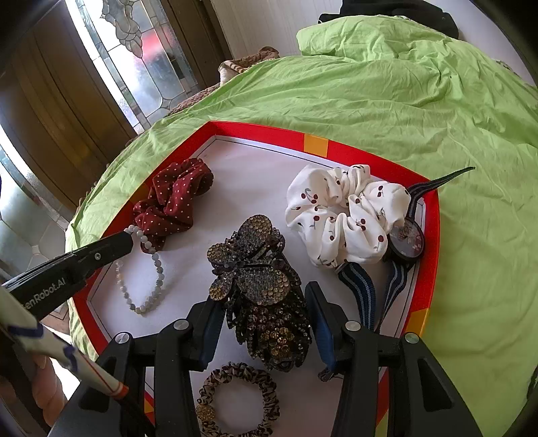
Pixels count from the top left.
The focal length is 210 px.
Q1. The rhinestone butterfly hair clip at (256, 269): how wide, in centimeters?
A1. roughly 3.9 centimeters

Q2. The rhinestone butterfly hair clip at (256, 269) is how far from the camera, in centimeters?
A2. roughly 9.5 centimeters

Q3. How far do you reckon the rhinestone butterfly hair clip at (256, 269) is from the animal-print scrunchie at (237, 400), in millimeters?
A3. roughly 90 millimeters

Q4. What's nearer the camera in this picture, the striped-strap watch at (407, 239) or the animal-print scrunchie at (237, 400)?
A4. the animal-print scrunchie

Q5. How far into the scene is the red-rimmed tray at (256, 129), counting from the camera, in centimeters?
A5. roughly 20.6 centimeters

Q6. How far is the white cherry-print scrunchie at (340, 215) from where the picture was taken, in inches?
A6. roughly 4.7 inches

